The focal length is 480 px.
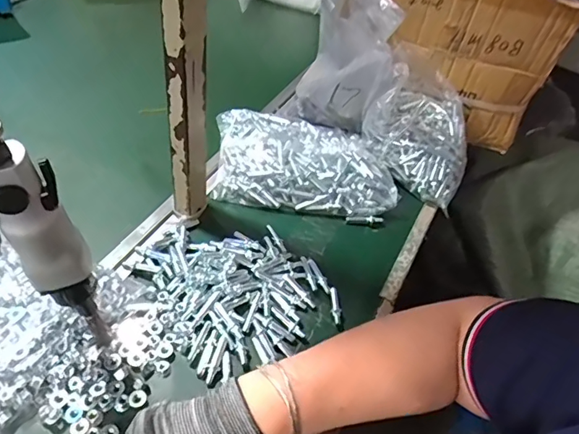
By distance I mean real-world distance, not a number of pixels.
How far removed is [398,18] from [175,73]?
33.9 centimetres

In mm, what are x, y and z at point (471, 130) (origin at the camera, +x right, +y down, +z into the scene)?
(305, -146, 815)

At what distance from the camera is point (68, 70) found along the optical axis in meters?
0.844

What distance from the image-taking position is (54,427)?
1.433 feet

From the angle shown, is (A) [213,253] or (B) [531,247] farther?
(B) [531,247]

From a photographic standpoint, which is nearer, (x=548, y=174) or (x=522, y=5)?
(x=522, y=5)

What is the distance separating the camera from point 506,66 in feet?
2.415

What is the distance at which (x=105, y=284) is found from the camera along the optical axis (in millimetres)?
526

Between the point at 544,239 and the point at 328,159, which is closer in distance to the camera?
the point at 328,159

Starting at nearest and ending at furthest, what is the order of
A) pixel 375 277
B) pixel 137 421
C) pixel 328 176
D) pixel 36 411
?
1. pixel 137 421
2. pixel 36 411
3. pixel 375 277
4. pixel 328 176

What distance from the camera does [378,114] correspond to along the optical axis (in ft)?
2.276

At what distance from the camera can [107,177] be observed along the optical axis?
70.7 cm

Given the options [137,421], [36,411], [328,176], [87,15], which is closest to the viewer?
[137,421]

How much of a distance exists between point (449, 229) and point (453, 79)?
0.513m

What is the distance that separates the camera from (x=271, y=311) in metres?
0.549

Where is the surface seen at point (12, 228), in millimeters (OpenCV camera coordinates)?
(-200, 8, 342)

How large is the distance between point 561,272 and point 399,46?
0.562 metres

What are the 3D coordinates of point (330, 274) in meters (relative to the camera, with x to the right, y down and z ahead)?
(0.050, 0.071, 0.594)

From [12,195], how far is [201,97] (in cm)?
24.5

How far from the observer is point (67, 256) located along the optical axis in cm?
37.8

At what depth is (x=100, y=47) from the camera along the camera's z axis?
0.899 meters

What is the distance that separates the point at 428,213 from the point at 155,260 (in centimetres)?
38.8

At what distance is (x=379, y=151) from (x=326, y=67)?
6.21 inches
